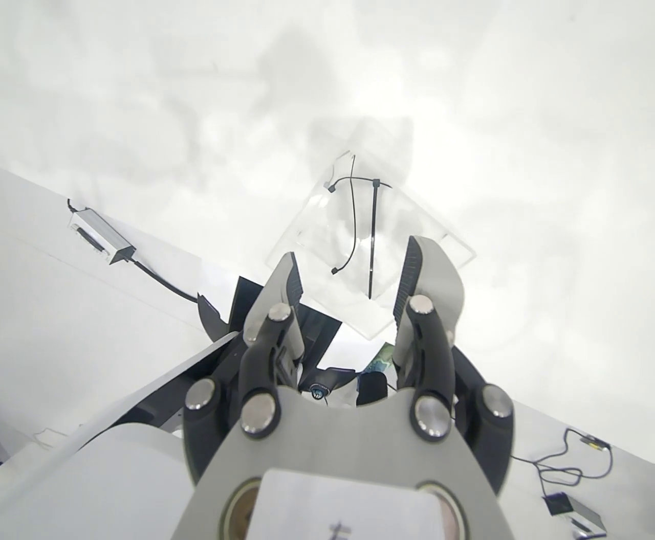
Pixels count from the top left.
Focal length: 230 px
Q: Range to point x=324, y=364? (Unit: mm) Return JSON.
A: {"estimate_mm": 698}
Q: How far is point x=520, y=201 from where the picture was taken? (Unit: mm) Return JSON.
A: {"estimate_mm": 147}
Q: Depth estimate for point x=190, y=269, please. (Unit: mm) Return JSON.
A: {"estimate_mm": 1133}
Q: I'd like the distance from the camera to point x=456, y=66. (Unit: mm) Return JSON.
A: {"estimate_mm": 125}
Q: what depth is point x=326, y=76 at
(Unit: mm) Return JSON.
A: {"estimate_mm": 139}
